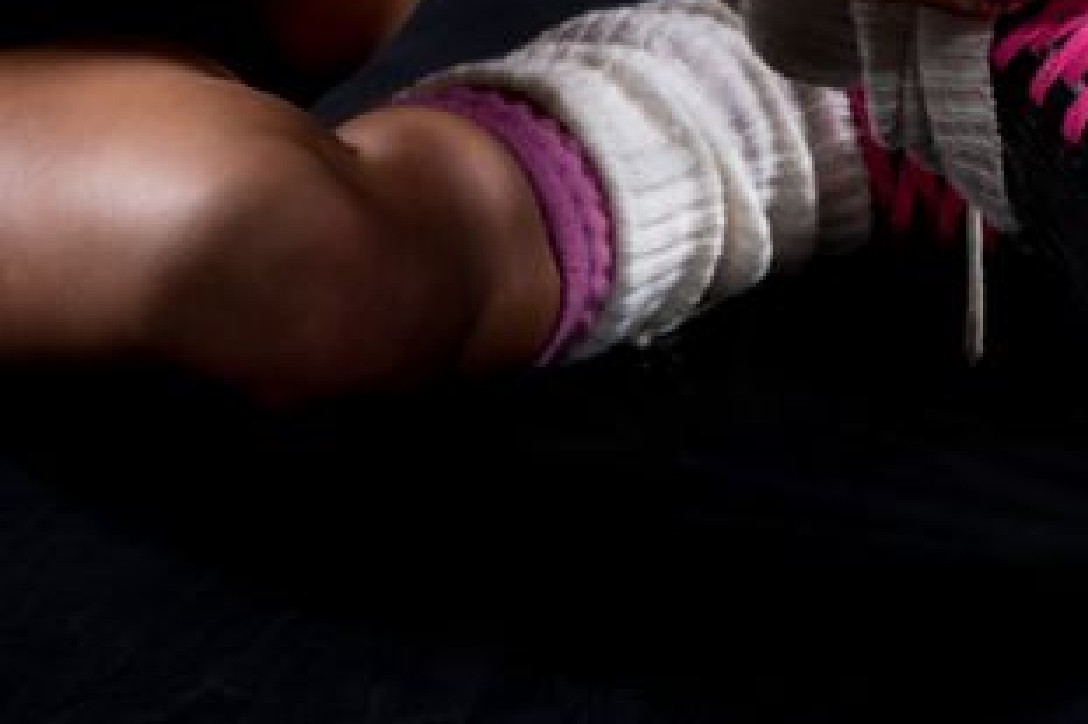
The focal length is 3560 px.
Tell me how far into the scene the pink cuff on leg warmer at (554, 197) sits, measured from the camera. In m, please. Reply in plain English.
The camera is 1.80 m from the pink cuff on leg warmer at (554, 197).
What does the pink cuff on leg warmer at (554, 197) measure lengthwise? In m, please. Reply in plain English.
Somewhere around 0.12 m.
